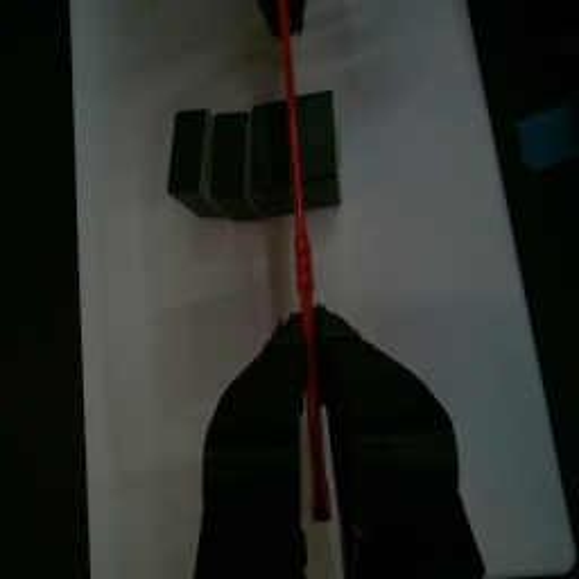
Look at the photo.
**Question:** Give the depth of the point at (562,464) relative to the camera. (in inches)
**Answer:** around 7.0 in

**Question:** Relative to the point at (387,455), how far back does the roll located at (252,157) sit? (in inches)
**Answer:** around 4.8 in

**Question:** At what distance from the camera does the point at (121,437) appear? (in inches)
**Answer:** around 8.9 in

